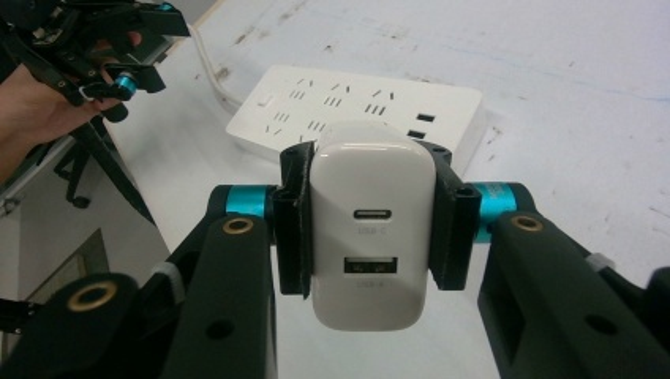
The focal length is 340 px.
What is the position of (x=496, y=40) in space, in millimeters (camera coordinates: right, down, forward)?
(130, -119, 273)

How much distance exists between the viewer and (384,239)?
0.09m

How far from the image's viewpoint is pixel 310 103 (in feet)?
0.95

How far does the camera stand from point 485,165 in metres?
0.23

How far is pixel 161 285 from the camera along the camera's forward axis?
6.7cm

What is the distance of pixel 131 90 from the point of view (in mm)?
277

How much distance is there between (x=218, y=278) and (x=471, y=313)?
0.17m

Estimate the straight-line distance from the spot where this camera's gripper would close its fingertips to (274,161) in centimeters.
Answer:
21.3

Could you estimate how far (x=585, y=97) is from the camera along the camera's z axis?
0.22m

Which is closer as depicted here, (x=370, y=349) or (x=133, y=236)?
(x=370, y=349)

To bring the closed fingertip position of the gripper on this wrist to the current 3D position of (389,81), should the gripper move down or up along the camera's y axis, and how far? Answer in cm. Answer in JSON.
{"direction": "up", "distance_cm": 8.8}

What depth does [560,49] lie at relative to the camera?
24.2cm

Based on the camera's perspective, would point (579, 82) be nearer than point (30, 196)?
Yes

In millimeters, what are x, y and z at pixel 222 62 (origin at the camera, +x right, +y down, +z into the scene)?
(-152, -171, 462)

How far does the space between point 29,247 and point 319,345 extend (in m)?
2.53

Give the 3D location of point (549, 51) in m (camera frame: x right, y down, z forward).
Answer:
(0.155, -0.100, 0.246)

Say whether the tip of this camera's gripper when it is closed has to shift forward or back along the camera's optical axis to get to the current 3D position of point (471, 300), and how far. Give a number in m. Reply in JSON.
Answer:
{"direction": "forward", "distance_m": 0.077}

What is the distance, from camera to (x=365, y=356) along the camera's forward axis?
199 mm

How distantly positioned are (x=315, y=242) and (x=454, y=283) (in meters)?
0.04

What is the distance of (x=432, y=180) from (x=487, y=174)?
0.493 feet

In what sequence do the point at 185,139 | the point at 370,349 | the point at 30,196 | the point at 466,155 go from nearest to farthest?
the point at 370,349 → the point at 466,155 → the point at 185,139 → the point at 30,196

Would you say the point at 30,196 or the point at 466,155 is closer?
the point at 466,155

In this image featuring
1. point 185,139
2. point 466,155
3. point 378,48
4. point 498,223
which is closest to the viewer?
point 498,223

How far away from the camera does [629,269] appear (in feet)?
0.54

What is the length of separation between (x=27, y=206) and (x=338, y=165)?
300.7 centimetres

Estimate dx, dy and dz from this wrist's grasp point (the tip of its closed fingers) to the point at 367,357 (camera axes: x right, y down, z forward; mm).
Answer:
(10, 92, 87)

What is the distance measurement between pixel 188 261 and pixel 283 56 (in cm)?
36.9
